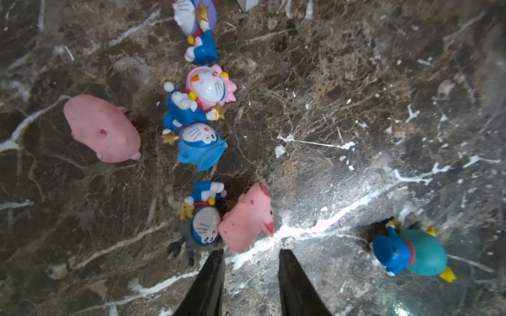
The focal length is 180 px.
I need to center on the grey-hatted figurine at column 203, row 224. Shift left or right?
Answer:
To grasp the grey-hatted figurine at column 203, row 224, the jaws have to slide left.
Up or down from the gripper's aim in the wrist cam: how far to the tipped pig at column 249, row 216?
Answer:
The TCP, moving up or down in the tool frame to center on the tipped pig at column 249, row 216, needs to go 5 millimeters up.
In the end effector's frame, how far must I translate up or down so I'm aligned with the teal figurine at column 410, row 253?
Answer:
The gripper's vertical error to the teal figurine at column 410, row 253, expressed in its own frame, is 25 millimeters down.
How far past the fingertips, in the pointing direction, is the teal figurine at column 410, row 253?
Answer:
The teal figurine at column 410, row 253 lies ahead of the gripper tips, along the gripper axis, by 20 millimeters.
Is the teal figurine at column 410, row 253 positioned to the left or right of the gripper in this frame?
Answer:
For alignment with the teal figurine at column 410, row 253, the direction of travel is right.
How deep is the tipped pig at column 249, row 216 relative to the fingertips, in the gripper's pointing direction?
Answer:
The along-axis distance from the fingertips to the tipped pig at column 249, row 216 works out to 24 millimeters.
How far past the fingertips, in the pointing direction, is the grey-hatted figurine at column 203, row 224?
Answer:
In the pointing direction, the distance still to close between the jaws and the grey-hatted figurine at column 203, row 224 is 24 millimeters.
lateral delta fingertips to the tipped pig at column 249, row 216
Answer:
Lining my fingers up with the tipped pig at column 249, row 216 takes a sideways move of 1 millimeter left.
